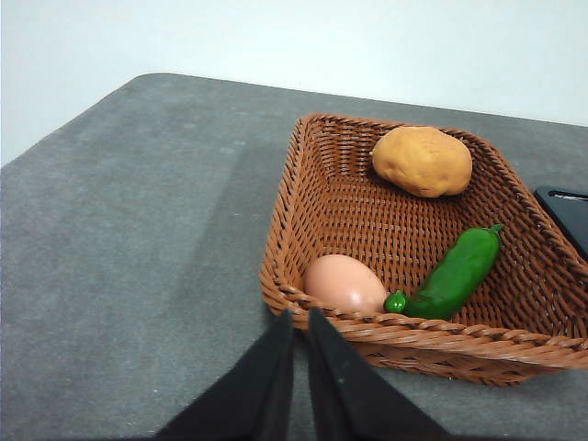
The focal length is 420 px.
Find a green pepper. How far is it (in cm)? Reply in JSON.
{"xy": [466, 264], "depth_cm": 28.3}
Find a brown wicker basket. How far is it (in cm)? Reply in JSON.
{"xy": [337, 202], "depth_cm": 39.0}
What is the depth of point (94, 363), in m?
0.232
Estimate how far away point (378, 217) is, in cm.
37.2
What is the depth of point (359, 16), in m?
0.636
